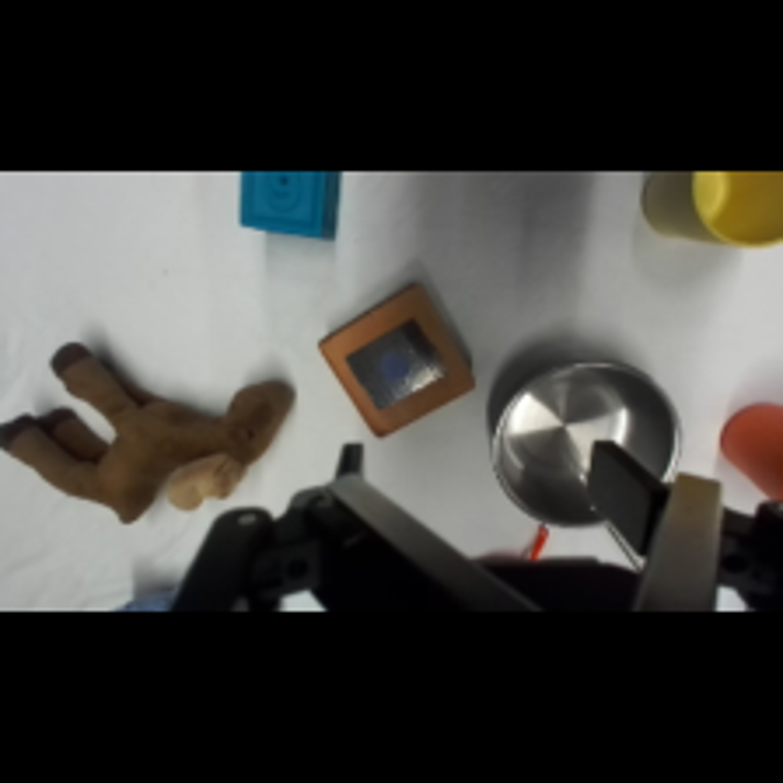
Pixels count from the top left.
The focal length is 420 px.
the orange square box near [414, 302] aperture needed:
85 mm
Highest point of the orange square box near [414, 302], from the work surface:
39 mm
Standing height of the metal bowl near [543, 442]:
49 mm
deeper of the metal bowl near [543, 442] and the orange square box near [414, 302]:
the metal bowl
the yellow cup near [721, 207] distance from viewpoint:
296 mm
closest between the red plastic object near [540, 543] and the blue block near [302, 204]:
the blue block
